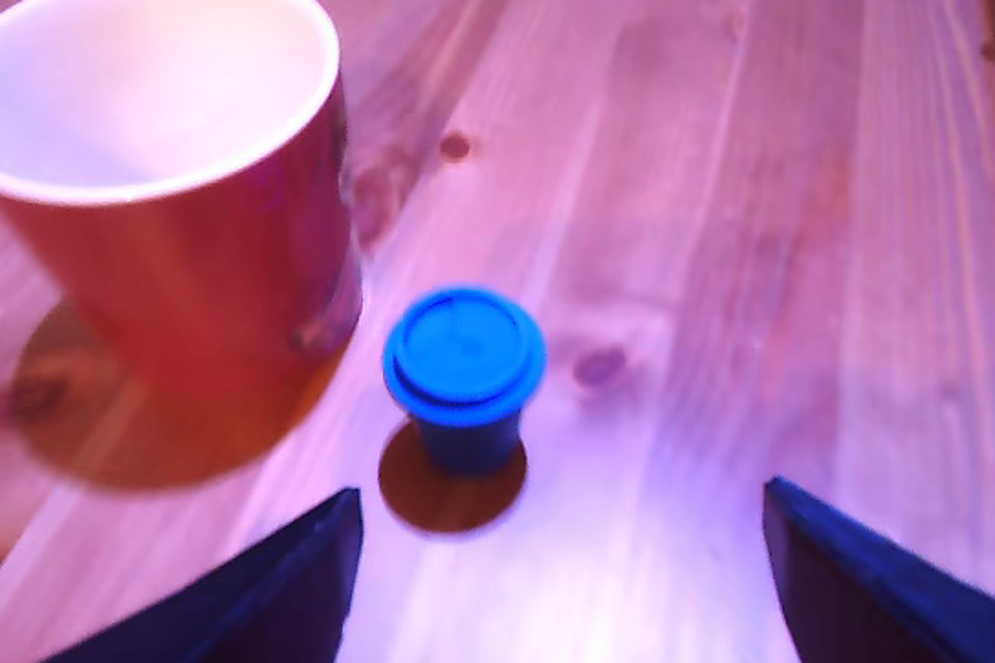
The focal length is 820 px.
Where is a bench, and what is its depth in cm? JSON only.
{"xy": [796, 246], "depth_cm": 26.1}
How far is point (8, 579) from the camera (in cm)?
19.0
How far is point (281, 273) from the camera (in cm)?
18.9
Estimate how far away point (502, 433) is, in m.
0.189
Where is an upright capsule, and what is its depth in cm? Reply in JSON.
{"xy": [464, 359], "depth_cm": 17.8}
